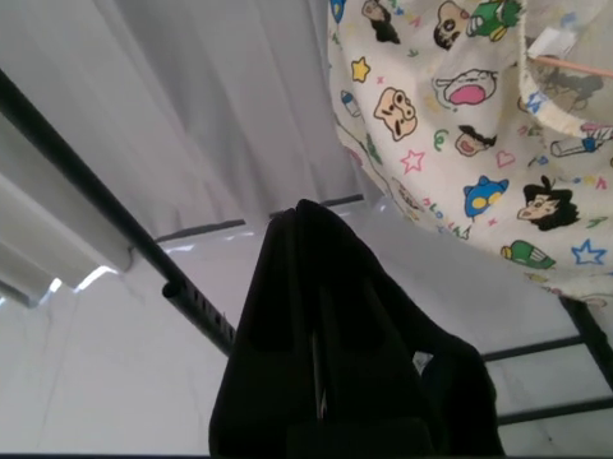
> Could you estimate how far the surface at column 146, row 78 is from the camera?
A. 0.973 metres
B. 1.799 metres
A.
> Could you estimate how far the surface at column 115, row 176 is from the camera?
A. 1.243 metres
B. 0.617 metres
A.
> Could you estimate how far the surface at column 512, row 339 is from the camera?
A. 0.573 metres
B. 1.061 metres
B.
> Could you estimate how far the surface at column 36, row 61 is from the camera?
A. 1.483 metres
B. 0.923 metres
B.
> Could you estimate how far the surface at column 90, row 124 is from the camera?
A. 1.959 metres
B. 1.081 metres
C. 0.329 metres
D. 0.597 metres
B.
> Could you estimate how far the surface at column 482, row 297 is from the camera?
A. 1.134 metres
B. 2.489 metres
A.
